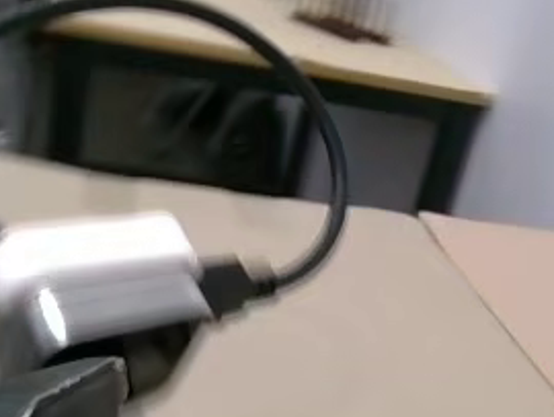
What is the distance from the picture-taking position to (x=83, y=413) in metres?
0.086

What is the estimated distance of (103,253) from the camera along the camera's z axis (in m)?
0.182

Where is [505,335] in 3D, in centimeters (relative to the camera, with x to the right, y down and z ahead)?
(17.1, 9.5, 59.4)

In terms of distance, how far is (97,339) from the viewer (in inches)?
6.72

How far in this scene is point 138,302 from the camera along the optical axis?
0.177m

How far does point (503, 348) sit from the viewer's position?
1.883 feet

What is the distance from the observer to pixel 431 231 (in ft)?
2.558

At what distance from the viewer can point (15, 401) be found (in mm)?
76

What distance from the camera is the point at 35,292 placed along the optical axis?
171mm

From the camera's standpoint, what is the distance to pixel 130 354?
178 mm
